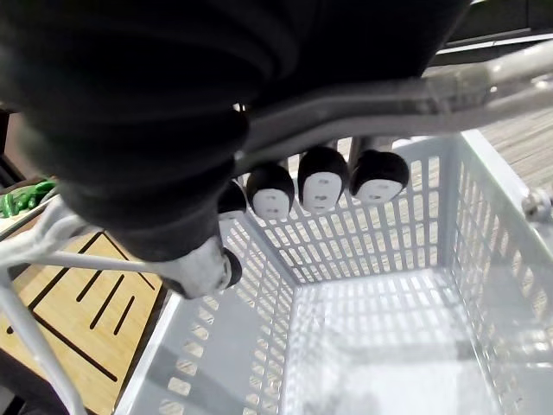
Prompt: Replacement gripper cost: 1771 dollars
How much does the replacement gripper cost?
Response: 1771 dollars

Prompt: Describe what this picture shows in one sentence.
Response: A black robot hand with pale fingertips reaches over an empty light-grey plastic basket with slotted sides, next to a light wooden surface with dark slots.

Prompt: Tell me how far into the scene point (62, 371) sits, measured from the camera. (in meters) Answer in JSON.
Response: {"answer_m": 0.160}

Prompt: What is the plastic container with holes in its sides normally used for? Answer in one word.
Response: Storage

